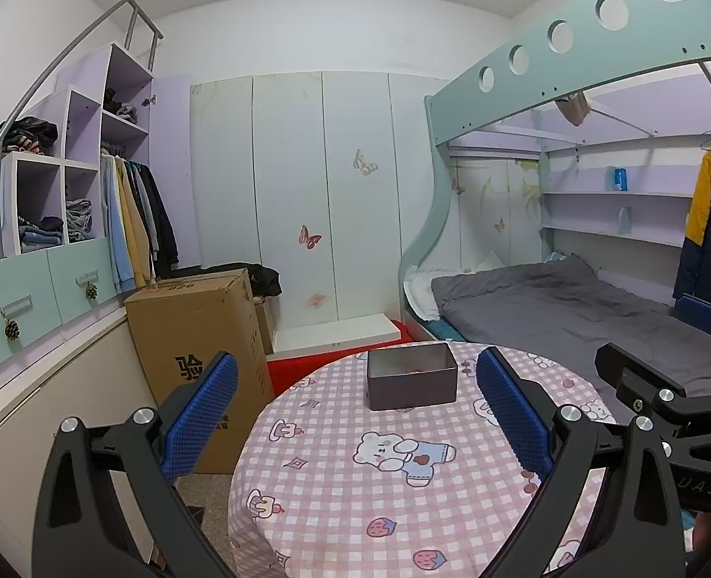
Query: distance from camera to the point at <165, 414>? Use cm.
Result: 7.1 cm
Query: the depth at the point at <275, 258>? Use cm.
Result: 158.8 cm
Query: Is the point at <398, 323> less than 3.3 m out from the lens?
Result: Yes
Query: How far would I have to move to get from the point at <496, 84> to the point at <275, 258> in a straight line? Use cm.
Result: 135.8 cm
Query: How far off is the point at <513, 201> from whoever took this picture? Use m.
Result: 1.761 m
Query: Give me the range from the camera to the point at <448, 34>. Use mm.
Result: 1443 mm
